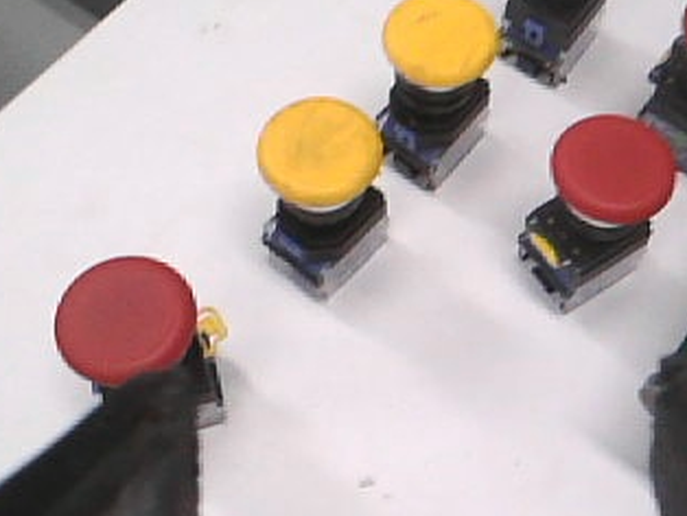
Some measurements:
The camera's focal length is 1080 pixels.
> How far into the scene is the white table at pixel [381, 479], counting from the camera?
I'd estimate 0.356m.
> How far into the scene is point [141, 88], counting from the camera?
I'd estimate 0.423m.
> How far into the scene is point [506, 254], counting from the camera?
I'd estimate 0.390m.
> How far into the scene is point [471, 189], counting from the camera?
I'd estimate 0.402m.
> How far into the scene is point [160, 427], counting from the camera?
I'd estimate 0.106m.
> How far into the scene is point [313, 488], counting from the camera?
I'd estimate 0.356m.
